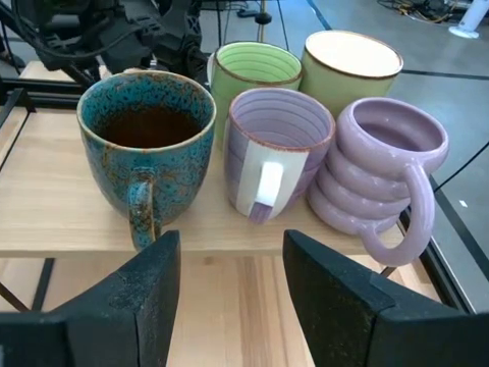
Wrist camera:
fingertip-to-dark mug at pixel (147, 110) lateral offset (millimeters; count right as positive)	-62
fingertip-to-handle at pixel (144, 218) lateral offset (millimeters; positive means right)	-48
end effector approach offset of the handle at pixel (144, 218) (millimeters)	81
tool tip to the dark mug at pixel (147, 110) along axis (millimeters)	185
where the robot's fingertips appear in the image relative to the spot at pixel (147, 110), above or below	below
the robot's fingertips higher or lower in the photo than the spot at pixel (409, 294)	higher
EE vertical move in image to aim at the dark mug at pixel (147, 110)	up
